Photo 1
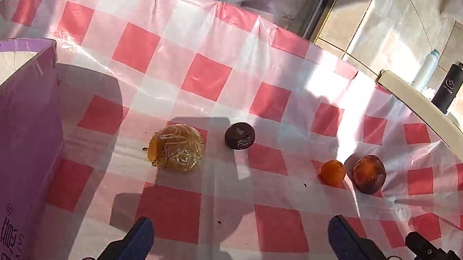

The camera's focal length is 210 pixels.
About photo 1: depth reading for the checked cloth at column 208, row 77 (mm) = 275
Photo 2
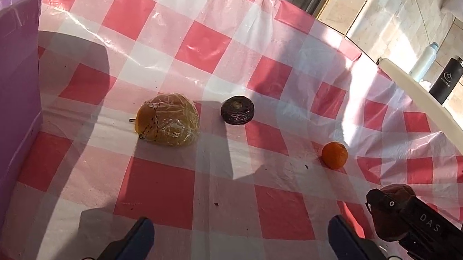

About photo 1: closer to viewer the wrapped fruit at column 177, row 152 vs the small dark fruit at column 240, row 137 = wrapped fruit
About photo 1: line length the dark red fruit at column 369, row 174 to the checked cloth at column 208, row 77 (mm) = 288
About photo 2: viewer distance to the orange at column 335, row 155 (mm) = 268
